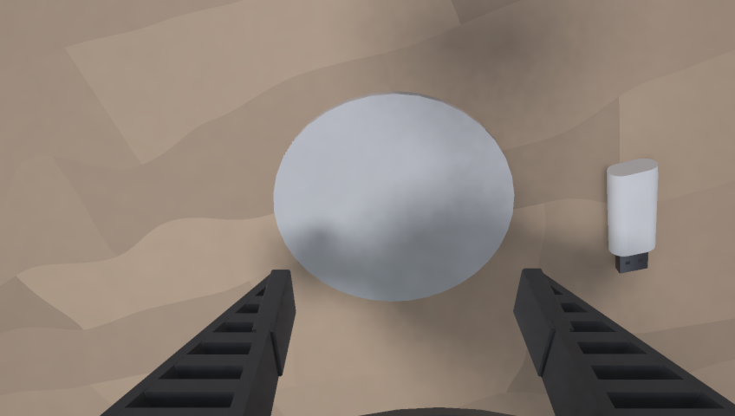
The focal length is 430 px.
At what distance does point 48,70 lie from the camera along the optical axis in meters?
0.162

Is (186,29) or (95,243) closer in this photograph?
(186,29)

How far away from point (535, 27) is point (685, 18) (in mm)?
50

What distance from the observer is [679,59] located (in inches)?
5.99

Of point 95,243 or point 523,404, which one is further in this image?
point 523,404

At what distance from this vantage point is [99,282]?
0.710ft

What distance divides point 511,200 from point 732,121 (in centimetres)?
8.6

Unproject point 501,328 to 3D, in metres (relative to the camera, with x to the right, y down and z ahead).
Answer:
(0.070, 0.063, 0.223)

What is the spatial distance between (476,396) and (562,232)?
0.393 ft

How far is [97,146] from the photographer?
178 millimetres

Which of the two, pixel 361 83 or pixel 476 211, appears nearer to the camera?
pixel 361 83

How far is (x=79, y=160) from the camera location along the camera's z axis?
0.181 meters

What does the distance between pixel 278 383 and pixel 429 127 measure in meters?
0.178

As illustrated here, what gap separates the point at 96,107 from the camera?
0.554ft

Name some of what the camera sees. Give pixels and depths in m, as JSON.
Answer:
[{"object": "coaster", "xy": [393, 196], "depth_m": 0.180}, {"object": "plug", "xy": [632, 212], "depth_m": 0.173}]

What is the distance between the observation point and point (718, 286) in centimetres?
20.4

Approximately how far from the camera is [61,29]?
0.154m

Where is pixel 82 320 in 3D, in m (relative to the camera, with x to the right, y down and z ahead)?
(-0.154, 0.061, 0.231)
